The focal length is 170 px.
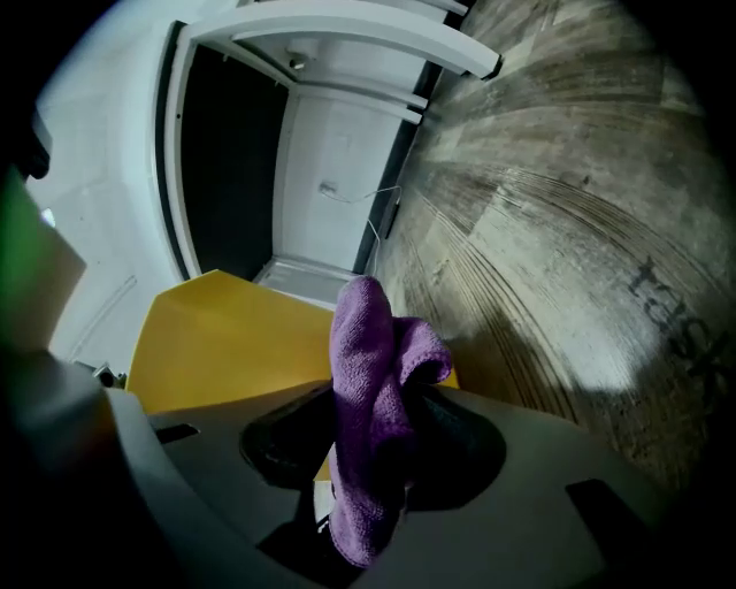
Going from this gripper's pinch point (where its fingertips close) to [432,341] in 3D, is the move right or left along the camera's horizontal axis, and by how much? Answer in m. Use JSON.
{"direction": "right", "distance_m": 0.040}

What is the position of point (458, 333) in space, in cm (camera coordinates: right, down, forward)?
(10.0, 4.2, 18.8)

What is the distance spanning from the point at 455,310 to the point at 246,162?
968mm

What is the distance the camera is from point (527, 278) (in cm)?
11.6

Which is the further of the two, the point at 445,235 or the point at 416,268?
the point at 416,268

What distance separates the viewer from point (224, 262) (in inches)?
25.72

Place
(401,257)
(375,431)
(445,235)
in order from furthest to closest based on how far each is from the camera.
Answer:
(401,257)
(445,235)
(375,431)

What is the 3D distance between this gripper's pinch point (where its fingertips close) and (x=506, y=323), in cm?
12.8

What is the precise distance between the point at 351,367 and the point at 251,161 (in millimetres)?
990

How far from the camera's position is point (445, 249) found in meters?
0.262

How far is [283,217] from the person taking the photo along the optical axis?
3.413ft

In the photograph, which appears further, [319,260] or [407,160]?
[319,260]

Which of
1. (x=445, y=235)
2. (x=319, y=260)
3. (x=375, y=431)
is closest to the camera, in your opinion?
(x=375, y=431)

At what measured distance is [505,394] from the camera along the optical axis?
107 mm

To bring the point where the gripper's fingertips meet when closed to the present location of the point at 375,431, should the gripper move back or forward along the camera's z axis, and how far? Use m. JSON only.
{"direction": "back", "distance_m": 0.036}

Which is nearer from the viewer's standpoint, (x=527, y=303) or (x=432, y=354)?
(x=432, y=354)

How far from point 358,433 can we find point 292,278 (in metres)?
1.264

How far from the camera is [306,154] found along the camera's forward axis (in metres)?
0.798

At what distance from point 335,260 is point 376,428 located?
1.294 metres

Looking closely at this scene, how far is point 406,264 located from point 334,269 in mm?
961

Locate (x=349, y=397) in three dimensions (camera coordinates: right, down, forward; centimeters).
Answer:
(-1.2, 5.0, 8.0)

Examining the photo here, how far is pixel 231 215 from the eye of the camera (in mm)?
603

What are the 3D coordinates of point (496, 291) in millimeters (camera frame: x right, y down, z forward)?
(120, -5, 148)

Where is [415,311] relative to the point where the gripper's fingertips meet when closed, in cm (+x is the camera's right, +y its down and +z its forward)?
(8.7, -2.7, 20.9)

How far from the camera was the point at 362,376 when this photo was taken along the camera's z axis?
0.084m

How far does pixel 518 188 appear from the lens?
131mm

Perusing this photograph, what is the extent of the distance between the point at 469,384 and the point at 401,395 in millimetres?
107
